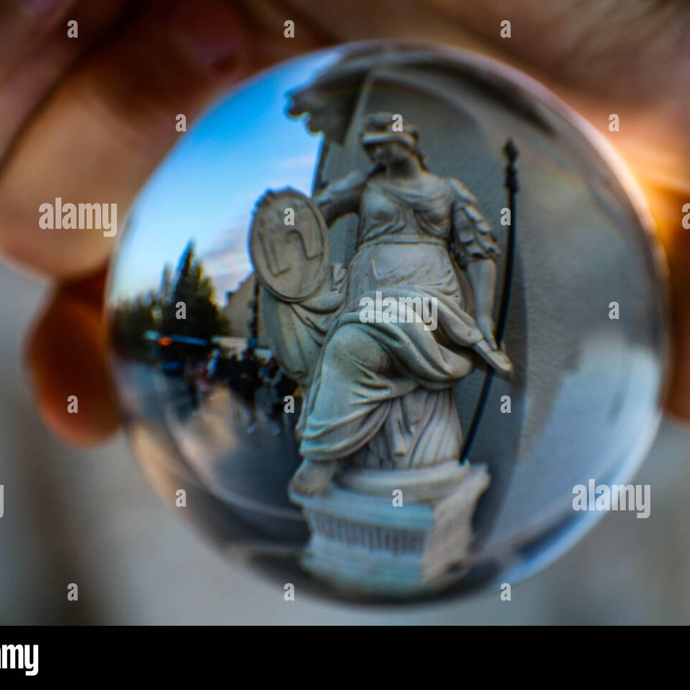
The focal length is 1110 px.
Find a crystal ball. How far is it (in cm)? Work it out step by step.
Position in the image: (388, 324)
Edges: (159, 493), (613, 155)
Apparent size = sqrt((613 - 159)^2 + (493 - 155)^2) = 566 px
True size: about 8.0 cm
Depth = focal length * true size / apparent size = 1110 * 8.0 / 566 = 15.7 cm
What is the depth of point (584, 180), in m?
0.17
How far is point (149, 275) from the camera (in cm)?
16.4
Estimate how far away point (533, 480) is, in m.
0.16
